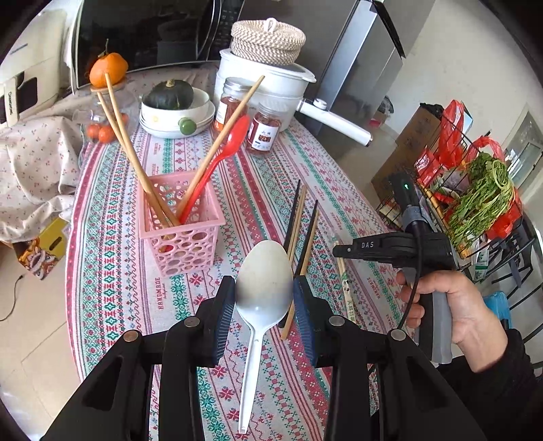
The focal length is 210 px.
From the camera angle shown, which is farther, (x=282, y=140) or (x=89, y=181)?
(x=282, y=140)

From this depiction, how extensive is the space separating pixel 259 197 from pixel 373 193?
102.0 cm

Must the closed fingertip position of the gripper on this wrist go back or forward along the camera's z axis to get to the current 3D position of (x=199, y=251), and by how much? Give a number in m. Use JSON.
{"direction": "forward", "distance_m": 0.082}

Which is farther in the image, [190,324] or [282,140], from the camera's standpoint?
[282,140]

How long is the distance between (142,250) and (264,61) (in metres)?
0.41

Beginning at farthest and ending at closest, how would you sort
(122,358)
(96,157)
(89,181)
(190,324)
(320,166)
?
1. (320,166)
2. (96,157)
3. (89,181)
4. (190,324)
5. (122,358)

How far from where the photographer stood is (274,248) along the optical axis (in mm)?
131

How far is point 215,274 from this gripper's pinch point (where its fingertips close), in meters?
0.14

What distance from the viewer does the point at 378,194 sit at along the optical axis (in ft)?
3.67

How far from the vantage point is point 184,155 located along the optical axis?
14.30 inches

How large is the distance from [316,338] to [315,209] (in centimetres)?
32.4

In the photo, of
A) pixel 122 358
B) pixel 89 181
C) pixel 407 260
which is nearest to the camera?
pixel 122 358

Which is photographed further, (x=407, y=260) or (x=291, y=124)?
(x=291, y=124)

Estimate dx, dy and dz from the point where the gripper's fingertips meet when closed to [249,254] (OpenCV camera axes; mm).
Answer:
(-10, -18, 2)

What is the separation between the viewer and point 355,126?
0.46 m

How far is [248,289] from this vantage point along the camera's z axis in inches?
4.66

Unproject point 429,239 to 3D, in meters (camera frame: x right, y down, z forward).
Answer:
(0.160, 0.010, 0.157)

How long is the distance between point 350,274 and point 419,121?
1058 mm

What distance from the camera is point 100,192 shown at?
260 mm

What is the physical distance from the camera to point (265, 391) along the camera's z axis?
18.2 centimetres

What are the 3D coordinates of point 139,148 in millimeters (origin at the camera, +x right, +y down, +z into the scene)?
(-252, -161, 339)

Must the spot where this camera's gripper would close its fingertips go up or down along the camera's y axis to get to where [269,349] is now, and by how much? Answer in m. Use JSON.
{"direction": "down", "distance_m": 0.106}

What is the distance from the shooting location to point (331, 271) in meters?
0.30

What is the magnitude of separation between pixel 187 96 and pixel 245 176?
21.8 centimetres

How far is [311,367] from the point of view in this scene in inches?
8.28

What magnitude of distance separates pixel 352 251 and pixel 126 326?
0.886 ft

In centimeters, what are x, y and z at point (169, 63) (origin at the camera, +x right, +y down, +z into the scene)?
(-25.4, -43.5, 37.5)
